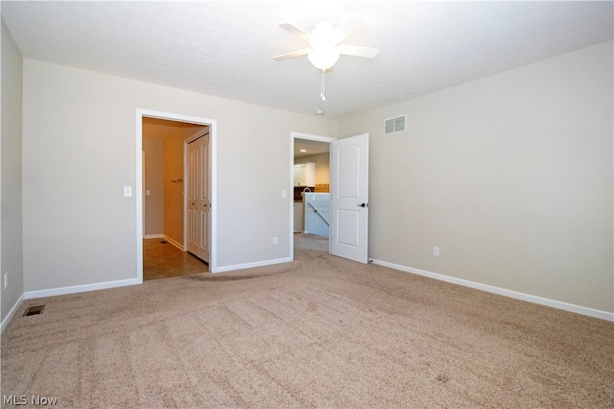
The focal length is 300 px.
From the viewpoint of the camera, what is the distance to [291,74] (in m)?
3.18

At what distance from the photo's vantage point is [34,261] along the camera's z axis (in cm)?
296

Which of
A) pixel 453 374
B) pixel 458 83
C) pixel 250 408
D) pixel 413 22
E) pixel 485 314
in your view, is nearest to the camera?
pixel 250 408

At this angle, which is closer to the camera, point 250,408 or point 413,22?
point 250,408

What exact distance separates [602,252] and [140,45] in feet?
14.6

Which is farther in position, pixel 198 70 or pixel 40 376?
pixel 198 70

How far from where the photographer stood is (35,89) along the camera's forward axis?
294cm

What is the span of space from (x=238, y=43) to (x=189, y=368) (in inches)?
98.7

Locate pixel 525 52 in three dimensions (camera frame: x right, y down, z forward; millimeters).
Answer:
(1997, -1391, 2701)

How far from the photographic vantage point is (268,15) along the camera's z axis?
85.4 inches

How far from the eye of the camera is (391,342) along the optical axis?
2137mm

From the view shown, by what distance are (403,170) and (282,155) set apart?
72.1 inches

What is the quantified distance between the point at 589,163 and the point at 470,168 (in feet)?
3.35

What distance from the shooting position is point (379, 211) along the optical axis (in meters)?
4.57

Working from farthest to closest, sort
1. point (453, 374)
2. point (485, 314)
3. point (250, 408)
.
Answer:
point (485, 314) → point (453, 374) → point (250, 408)

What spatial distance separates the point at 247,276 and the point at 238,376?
2142 mm

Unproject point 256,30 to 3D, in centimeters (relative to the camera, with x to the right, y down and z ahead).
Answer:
(-40, -139, 236)

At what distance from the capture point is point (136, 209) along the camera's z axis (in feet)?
11.4

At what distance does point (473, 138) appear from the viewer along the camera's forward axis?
342 cm

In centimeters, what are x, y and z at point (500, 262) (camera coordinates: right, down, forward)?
(210, 63, 321)

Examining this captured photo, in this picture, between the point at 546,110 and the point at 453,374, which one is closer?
the point at 453,374

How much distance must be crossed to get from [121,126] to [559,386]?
4.37 meters

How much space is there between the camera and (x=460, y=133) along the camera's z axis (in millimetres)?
3545
